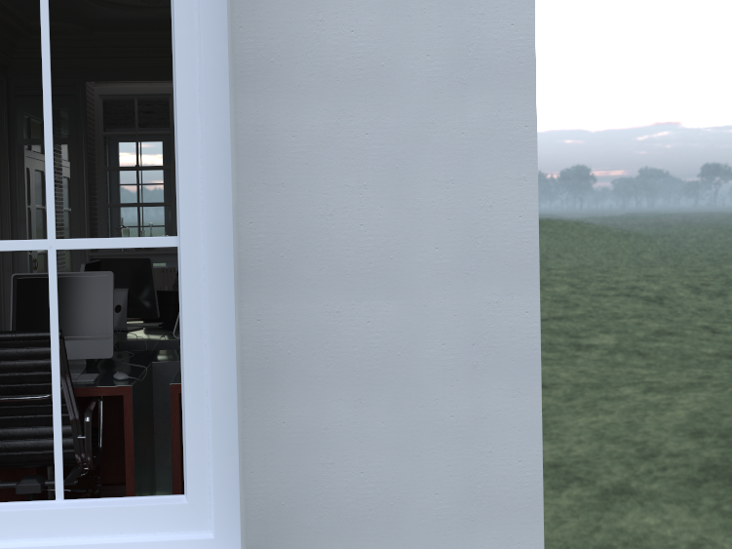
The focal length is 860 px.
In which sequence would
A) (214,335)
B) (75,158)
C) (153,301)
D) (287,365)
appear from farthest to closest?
(75,158)
(153,301)
(287,365)
(214,335)

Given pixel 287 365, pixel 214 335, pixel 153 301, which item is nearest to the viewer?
pixel 214 335

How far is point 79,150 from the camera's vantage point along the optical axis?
7184 millimetres

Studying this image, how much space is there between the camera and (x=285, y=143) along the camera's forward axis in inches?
77.2

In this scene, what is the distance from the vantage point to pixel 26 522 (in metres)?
1.83

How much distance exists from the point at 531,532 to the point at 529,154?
0.89 meters

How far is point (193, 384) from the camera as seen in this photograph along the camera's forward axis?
185 cm

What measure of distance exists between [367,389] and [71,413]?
2.00 metres

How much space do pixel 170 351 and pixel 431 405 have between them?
2983 millimetres

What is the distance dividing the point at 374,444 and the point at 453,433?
0.19m

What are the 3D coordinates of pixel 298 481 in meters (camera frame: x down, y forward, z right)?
(0.48, 2.01, -0.16)

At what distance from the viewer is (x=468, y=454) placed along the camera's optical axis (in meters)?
2.05

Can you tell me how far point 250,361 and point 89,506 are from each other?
18.3 inches

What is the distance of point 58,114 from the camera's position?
7.21m

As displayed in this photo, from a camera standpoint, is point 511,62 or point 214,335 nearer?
point 214,335

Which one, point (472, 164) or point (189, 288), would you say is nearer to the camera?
point (189, 288)

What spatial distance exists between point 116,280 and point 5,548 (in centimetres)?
406

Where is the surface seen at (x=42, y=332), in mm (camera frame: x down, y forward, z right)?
(232, 3439, -1305)

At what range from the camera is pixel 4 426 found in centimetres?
357

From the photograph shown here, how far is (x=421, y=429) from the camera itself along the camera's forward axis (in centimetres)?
203

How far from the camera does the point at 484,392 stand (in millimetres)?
2045

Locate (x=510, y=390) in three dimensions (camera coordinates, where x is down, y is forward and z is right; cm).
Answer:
(27, 205, 34)

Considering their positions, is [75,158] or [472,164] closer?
[472,164]
